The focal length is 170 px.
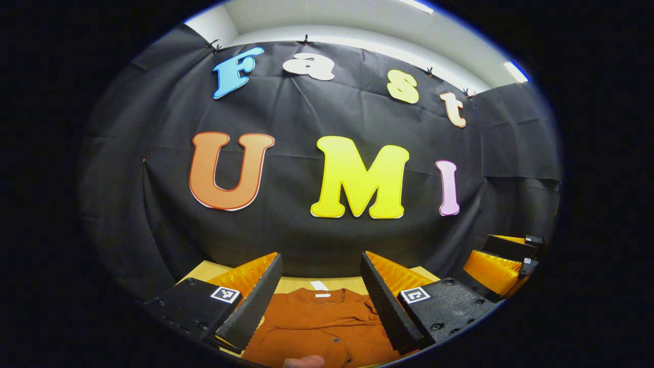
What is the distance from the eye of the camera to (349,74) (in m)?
0.618

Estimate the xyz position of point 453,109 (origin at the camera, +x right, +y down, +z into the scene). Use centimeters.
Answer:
(81.6, -55.9, 69.3)

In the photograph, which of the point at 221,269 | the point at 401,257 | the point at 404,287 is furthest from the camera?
the point at 401,257

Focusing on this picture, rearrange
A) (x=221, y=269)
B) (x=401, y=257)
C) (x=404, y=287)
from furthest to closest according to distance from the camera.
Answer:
(x=401, y=257) → (x=221, y=269) → (x=404, y=287)

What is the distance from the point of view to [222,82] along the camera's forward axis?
501 millimetres

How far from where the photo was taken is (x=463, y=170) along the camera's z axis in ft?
2.333

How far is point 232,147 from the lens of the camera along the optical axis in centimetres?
51.9

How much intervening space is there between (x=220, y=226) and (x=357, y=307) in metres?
0.599

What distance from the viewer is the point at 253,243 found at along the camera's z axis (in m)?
0.534

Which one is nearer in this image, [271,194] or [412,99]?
[271,194]

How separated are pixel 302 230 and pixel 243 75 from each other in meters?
0.829

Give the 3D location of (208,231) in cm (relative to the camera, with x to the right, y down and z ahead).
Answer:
(-45.8, 20.1, 49.2)

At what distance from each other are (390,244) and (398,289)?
637mm

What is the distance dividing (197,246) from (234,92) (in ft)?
2.548

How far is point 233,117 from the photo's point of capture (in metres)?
0.522

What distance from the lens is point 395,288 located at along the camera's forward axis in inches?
2.88

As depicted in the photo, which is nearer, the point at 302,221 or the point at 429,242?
the point at 302,221

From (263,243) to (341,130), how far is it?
22.35 inches

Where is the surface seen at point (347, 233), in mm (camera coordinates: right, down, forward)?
(78, 199, 575)

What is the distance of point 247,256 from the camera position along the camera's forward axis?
0.536 metres

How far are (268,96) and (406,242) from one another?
36.90 inches

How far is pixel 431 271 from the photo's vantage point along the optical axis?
0.709 metres
